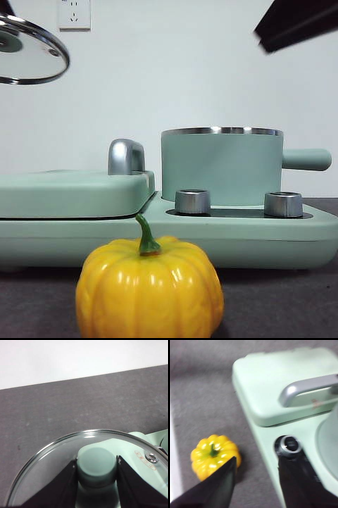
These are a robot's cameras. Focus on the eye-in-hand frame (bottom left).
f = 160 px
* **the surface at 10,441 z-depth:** 17.8 in
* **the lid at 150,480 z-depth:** 5.9 in
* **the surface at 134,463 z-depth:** 6.4 in
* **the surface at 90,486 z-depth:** 4.2 in
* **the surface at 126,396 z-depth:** 22.9 in
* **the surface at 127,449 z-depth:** 6.8 in
